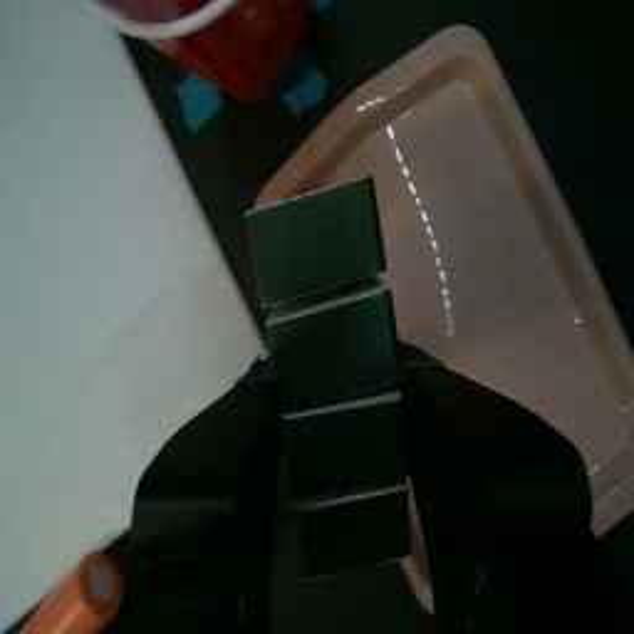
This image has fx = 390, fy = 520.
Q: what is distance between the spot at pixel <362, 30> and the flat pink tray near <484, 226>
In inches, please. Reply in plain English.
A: Taking depth into account, the spot at pixel <362, 30> and the flat pink tray near <484, 226> are 4.3 inches apart.
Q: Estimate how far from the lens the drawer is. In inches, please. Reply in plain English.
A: I can't find the drawer in this picture.
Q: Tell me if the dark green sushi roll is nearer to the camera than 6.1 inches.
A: yes
